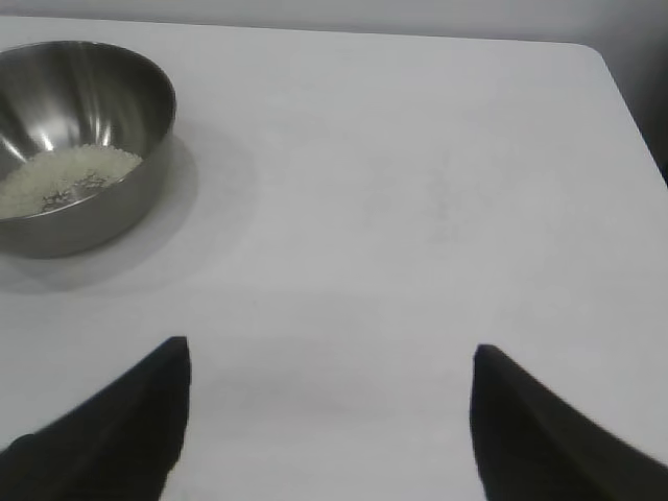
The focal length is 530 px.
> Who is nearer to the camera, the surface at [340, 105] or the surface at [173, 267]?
That would be the surface at [173, 267].
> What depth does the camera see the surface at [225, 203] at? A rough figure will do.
Somewhere near 0.47 metres.
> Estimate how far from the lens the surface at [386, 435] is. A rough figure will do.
0.34 metres from the camera.
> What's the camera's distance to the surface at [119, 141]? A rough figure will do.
Around 0.50 metres.
